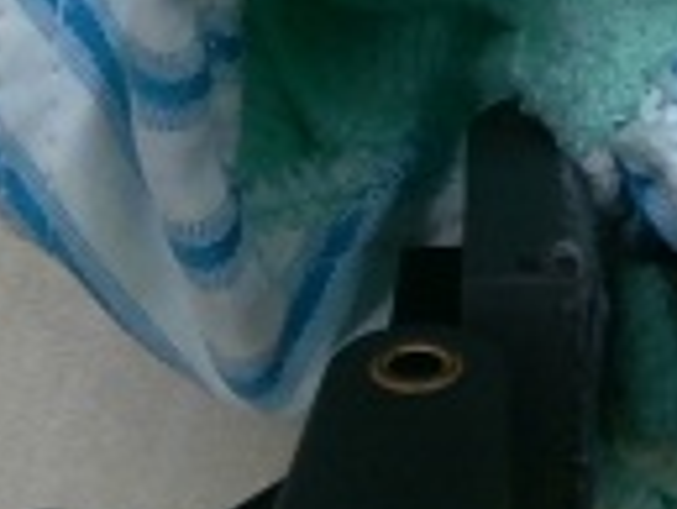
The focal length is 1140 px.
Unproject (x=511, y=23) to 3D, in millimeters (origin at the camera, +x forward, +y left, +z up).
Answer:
(99, -16, 21)

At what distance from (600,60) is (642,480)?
3.5 cm

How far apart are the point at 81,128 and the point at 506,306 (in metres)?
0.035

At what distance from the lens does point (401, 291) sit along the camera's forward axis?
0.300ft

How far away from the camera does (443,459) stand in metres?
0.065

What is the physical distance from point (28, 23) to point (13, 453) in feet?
0.185

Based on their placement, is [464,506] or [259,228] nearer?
[464,506]

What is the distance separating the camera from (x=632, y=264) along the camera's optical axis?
0.094 metres

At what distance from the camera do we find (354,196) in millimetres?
103

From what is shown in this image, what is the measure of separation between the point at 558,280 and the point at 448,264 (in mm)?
17

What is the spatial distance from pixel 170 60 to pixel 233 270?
2.0 cm

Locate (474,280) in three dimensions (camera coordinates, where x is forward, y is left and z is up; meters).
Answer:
(0.078, -0.009, -0.002)

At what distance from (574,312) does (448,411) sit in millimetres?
13

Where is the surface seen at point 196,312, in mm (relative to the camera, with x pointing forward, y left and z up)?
(98, 11, -4)

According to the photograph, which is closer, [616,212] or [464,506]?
[464,506]

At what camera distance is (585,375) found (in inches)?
3.12

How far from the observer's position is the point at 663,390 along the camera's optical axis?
0.093 metres

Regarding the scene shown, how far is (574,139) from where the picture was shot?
93 millimetres

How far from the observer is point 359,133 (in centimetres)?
10.4

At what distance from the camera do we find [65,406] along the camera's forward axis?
4.99 inches
